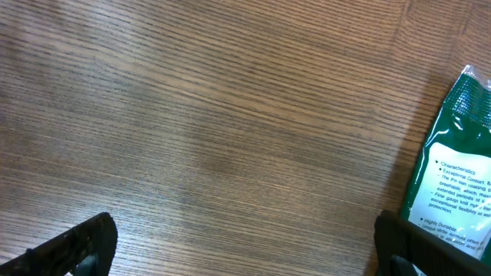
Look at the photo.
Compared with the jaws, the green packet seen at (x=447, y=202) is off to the right.
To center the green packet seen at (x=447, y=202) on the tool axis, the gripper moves 0.13 meters right and 0.03 meters down.
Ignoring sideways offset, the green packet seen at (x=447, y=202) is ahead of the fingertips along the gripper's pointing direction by 0.05 meters.
